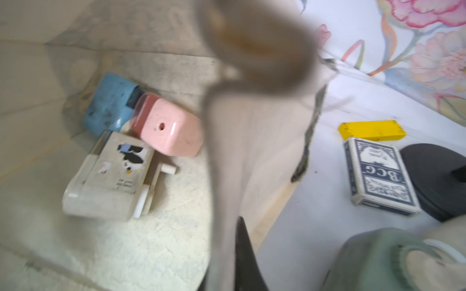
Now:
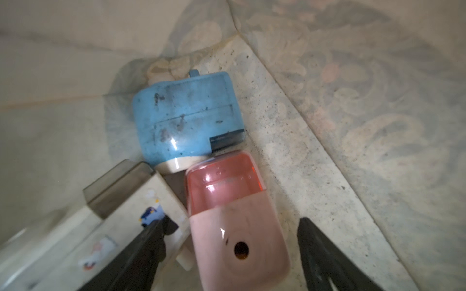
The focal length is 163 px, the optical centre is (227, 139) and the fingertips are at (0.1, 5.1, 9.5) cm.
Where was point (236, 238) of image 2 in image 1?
[158, 123]
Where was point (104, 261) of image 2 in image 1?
[110, 169]
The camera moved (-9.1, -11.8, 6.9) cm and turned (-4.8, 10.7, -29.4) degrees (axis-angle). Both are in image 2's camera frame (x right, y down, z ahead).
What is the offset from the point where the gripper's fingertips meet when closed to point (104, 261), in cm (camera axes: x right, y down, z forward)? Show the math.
Match in image 1: (110, 169)
Lens distortion: small
With the camera's turn undone = (110, 169) rotated by (4.8, -10.7, 29.4) degrees = (61, 79)
Parallax in y = 79 - 261 = -182 px
Pixels from centre = 79 - 139 = -60 px
Depth = (focal length * move down - pixels from centre * move ahead) / parallax = (163 * (-11.8) - (-60) * 6.9) / (-182) = (-1923.4 - (-414)) / (-182) = -1509.4 / (-182) = 8.3 cm
Right of the camera ≈ -6.2 cm
Down from the camera ≈ 5.8 cm
Offset = (right, down, depth) - fingertips = (-6.2, 5.8, 8.3) - (0.1, 5.1, 9.5) = (-6.3, 0.7, -1.2) cm
Would the fingertips close on that exact spot? no
